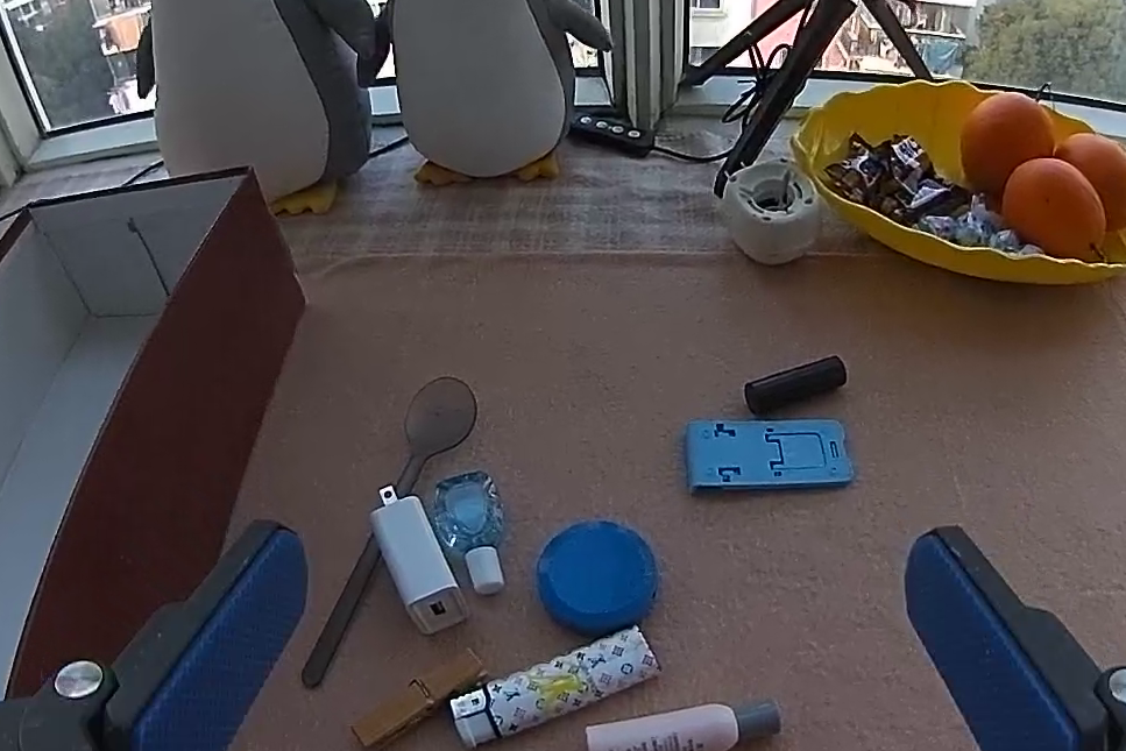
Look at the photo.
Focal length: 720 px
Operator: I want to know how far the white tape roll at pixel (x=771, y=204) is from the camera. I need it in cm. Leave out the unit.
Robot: 42.9
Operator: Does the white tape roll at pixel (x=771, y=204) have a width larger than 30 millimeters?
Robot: yes
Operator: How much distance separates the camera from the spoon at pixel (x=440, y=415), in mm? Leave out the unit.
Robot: 348
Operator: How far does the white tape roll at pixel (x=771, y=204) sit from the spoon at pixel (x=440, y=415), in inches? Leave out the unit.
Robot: 9.2
